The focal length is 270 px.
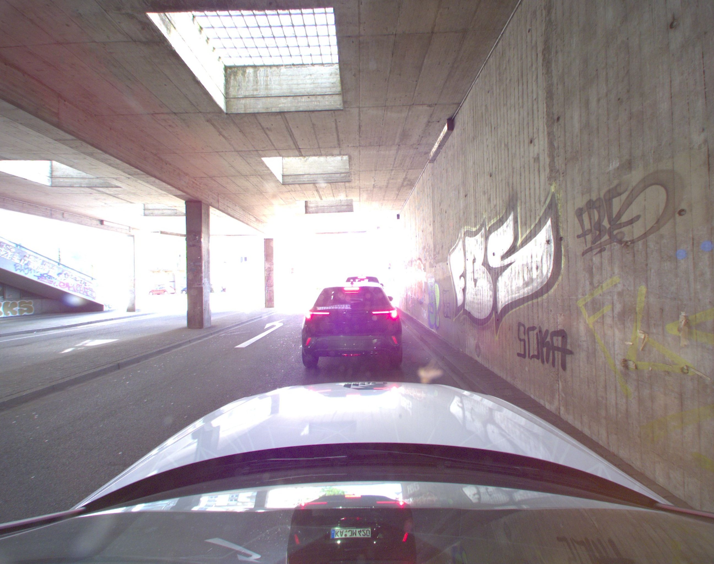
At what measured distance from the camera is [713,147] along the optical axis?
5.09 feet

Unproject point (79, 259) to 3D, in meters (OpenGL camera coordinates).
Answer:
(-17.03, 1.27, -16.09)

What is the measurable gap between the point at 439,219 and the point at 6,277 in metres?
18.7

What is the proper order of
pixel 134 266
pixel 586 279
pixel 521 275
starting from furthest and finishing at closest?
pixel 134 266 → pixel 521 275 → pixel 586 279

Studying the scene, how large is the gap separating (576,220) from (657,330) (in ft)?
3.66

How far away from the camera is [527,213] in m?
3.26

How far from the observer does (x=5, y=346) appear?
725 centimetres

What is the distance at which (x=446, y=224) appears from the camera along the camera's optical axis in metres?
6.30

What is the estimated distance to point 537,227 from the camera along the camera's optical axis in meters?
3.07

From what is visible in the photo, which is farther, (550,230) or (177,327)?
(177,327)

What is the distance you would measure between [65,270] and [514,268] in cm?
1978

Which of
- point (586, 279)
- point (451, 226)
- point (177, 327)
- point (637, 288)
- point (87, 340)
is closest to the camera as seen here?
point (637, 288)

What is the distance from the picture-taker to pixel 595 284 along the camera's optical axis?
2343 millimetres

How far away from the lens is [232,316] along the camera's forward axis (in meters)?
11.4

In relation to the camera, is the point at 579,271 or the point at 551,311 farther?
the point at 551,311

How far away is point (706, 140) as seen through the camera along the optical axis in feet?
5.15

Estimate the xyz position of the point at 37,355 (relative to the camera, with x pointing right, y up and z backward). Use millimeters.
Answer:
(-7183, -1655, -5921)

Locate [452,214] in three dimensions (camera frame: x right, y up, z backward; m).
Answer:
(2.00, 1.43, -5.88)

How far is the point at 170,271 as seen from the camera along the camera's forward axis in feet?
157

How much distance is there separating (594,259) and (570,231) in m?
0.39

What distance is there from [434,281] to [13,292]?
19.7 meters

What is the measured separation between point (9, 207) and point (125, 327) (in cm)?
640

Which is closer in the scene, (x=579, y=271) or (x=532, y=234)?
(x=579, y=271)
